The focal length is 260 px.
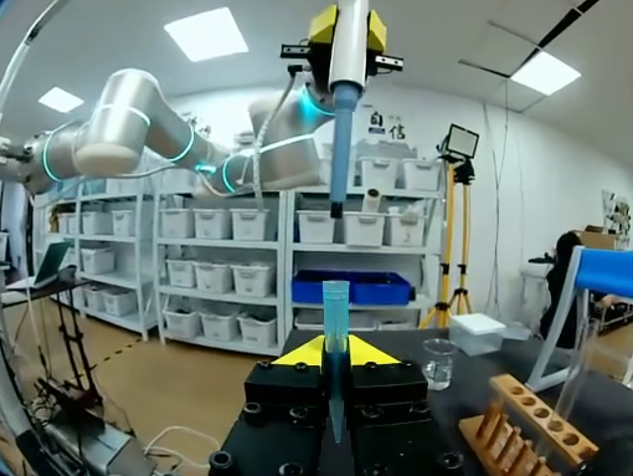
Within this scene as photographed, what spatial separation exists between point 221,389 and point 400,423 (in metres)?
1.809

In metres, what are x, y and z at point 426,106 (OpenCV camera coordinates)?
(1.112, -1.380, 2.304)

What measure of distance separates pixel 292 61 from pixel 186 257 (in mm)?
2170

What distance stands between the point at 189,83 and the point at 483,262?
3687 millimetres

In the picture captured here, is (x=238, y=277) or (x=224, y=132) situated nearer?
(x=238, y=277)

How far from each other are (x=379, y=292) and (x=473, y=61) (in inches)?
86.48

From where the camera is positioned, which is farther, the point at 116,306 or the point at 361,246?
the point at 116,306

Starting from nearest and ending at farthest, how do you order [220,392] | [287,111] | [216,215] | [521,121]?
[287,111] < [220,392] < [216,215] < [521,121]

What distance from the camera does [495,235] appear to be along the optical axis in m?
2.250

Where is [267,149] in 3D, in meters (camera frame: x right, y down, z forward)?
(-0.086, -0.151, 0.429)

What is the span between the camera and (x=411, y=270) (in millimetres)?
2334

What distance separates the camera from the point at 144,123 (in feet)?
1.190

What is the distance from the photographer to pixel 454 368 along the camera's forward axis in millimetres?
444

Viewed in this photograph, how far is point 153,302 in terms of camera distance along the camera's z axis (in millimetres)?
2228

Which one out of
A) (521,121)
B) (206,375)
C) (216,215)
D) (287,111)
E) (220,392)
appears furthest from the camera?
(521,121)

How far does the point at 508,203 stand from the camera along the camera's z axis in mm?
2242

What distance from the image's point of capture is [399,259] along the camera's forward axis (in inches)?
92.61

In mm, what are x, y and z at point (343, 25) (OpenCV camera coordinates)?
(16, -158, 146)

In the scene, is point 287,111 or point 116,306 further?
point 116,306

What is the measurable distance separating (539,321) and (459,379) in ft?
9.099

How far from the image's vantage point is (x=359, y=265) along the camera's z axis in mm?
2386

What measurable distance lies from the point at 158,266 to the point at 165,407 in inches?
49.10

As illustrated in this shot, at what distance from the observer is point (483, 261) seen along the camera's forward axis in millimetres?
2258
